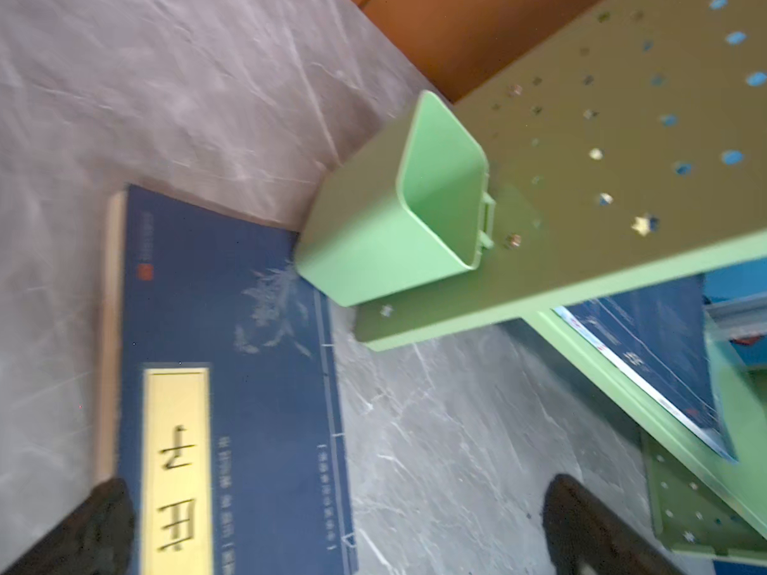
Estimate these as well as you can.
For the fingertips to be even with the small green cup at 406,215, the arm must advance 12.7 cm.
Compared with the fingertips, the small green cup at 406,215 sits off to the side by 3.3 cm right.
In this camera frame, the fingers aim at the small green cup at 406,215 once they move up.
